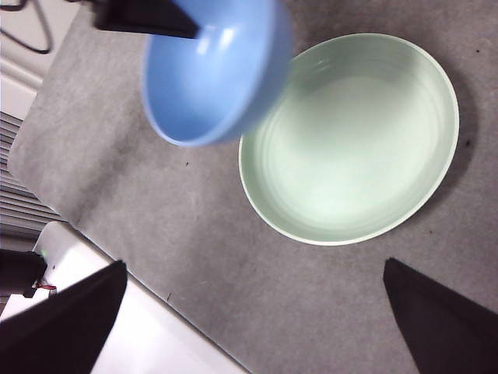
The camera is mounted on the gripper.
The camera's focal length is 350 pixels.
Up or down in image to aim the fingers at the bowl at column 210, row 86 = Up
left/right shift for the bowl at column 210, row 86 = 4.3cm left
fingertip-to-green plate at column 353, row 148 lateral offset = 9.0cm right
